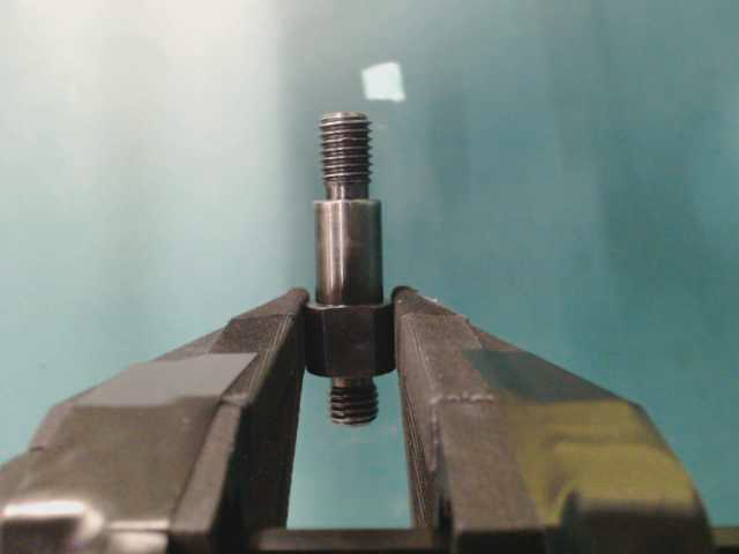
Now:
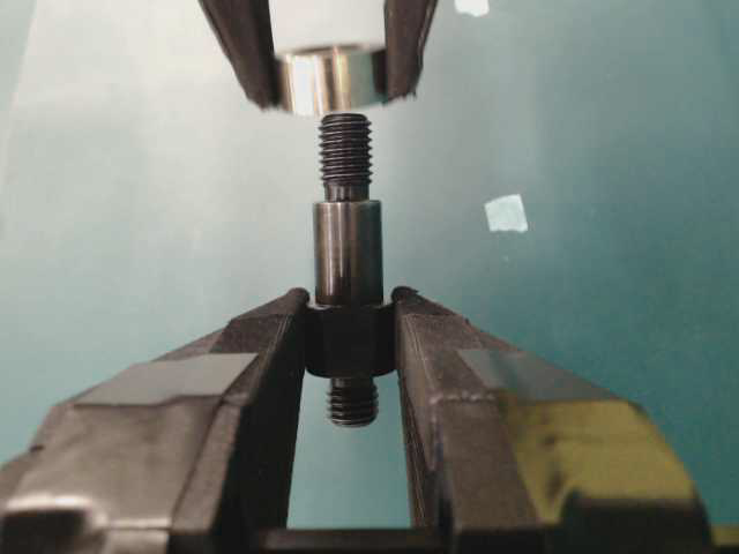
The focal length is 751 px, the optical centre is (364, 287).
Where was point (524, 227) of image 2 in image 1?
[402, 98]
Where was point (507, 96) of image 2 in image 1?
out of view
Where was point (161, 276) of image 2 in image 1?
[37, 136]
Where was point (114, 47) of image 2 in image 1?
out of view
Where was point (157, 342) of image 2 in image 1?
[36, 203]
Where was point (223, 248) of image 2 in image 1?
[101, 109]
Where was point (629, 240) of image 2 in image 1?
[500, 114]
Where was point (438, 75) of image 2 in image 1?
out of view
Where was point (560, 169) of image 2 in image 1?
[440, 39]
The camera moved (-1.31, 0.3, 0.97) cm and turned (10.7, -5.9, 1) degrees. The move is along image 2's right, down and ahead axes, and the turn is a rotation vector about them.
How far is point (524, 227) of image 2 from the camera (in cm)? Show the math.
In image 1: (402, 98)
Lens distortion: small
Without the rotation = (402, 98) rotated by (-10.7, 5.9, -1) degrees = (476, 240)
Parallax in x = 476 - 524 = -48 px
Pixels from centre = 476 - 364 = 112 px
Depth = (focal length × move right - pixels from centre × move ahead) / parallax = (751 × (-1.31) - 112 × 0.97) / (-48) = (-983.81 - 108.64) / (-48) = -1092.45 / (-48) = 22.8 cm
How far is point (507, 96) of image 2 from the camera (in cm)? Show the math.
In image 1: out of view, so can't triangulate
Depth by eye ≈ 24.8 cm
